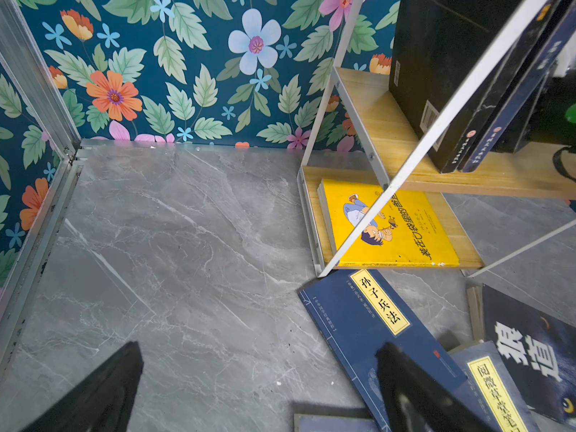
Query: For the log: distance between the black book at x=429, y=66 and point x=375, y=86?
Result: Roughly 98 mm.
Query: What depth does the camera see point x=230, y=142 at?
Result: Roughly 521 mm.
Query: Which is farther out, the black book at x=429, y=66 or point x=252, y=170?
Result: Point x=252, y=170.
Query: What depth would a depth sensor at the camera report for point x=194, y=145?
Result: Roughly 496 mm.
Query: Determine whether point x=194, y=88 is positioned at a distance of less than 180 mm from the camera.
Result: No.
Query: Tell me how far into the scene point x=393, y=237 sits, measured from the camera.
Result: Roughly 416 mm.
Query: Tell me the distance from the viewpoint to point x=444, y=73.
Result: Roughly 221 mm.
Query: What's the distance from my viewpoint to point x=375, y=86?
Result: Roughly 331 mm.
